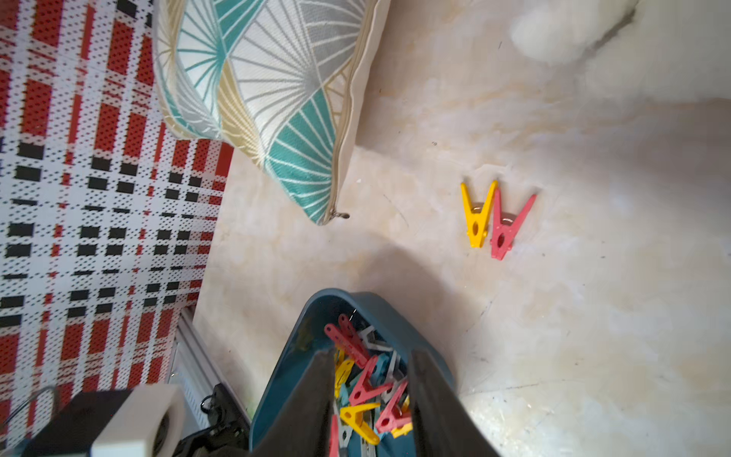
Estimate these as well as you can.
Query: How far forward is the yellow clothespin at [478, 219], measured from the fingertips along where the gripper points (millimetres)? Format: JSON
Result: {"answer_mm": 136}
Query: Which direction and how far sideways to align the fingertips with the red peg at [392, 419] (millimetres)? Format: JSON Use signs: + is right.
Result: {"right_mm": 18}
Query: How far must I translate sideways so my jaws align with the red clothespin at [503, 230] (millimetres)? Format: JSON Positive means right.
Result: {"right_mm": 105}
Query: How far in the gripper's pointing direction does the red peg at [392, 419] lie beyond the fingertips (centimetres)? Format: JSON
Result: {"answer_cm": 7.4}
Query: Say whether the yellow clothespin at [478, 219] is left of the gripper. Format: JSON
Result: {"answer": false}
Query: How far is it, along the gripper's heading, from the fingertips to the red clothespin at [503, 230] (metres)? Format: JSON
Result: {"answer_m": 0.123}
